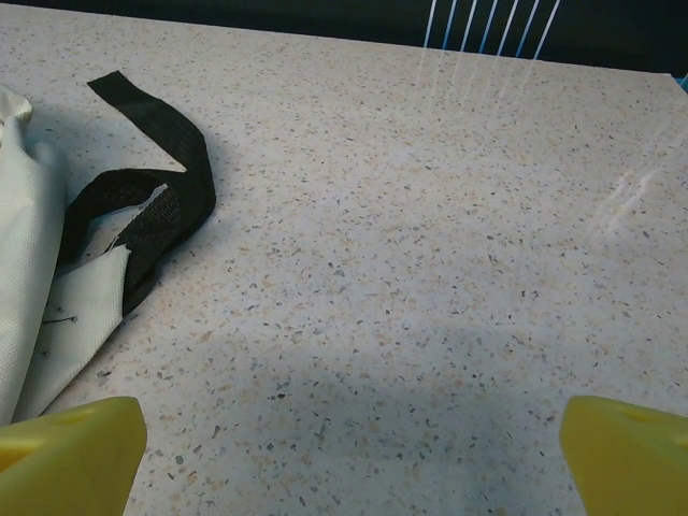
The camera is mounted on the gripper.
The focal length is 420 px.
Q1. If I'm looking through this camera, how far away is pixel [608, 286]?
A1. 223 mm

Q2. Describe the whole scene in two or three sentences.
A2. A pale speckled surface fills most of the view, with a dark area along the far edge that has several light lines on it. A piece of off-white fabric with a black strap lies at the left. Two yellow gripper fingers show at the bottom corners.

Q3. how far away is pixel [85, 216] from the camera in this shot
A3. 220 mm

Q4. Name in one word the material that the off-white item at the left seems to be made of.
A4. Fabric

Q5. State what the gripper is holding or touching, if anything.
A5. Nothing; the gripper is empty.

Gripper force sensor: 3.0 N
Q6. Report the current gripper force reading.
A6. The gripper force sensor reads 3.0 N.

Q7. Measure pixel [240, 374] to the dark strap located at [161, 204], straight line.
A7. 97 mm

